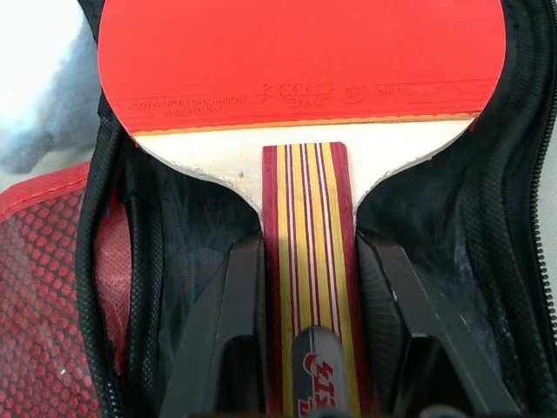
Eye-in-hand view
Let me know the depth of the table tennis paddle at (305, 60). About 4.2 inches.
Range to the point at (347, 50)? About 4.3 inches.
Tell me the distance from the viewpoint to the point at (254, 160). About 4.0 inches.
The point at (387, 341) and the point at (136, 131): which of them is farther from the lens? The point at (136, 131).
